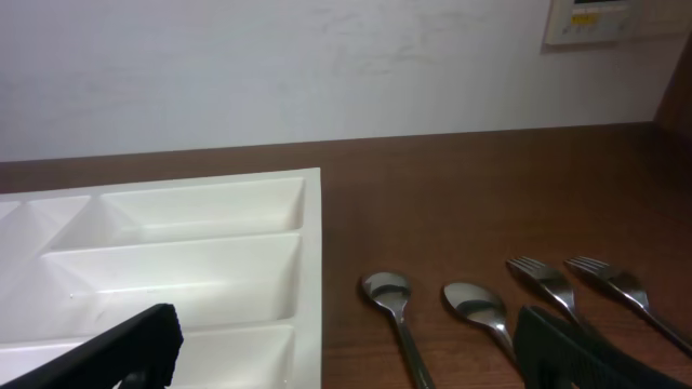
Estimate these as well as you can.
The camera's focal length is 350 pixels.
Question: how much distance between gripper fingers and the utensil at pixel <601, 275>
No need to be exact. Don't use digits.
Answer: thirty-two centimetres

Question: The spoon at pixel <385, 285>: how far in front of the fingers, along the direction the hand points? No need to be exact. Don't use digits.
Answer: eighteen centimetres

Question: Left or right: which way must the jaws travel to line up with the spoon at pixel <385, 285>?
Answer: right

